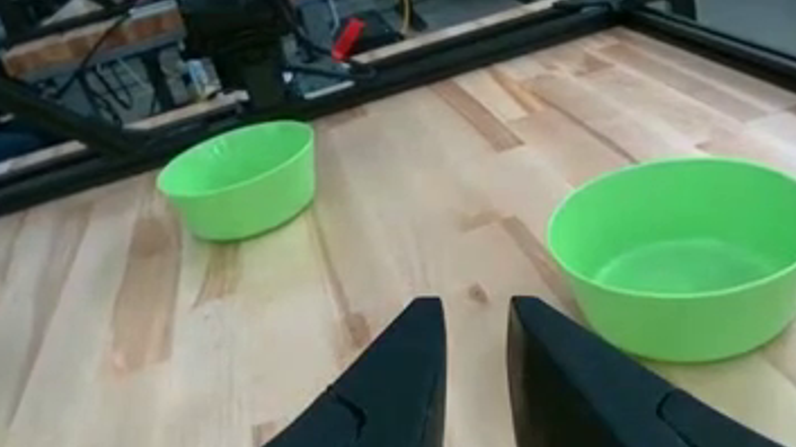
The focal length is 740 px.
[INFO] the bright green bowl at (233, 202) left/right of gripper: left
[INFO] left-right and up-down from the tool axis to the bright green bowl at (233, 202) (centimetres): 14 left / 11 down
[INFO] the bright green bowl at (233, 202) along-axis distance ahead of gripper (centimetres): 37
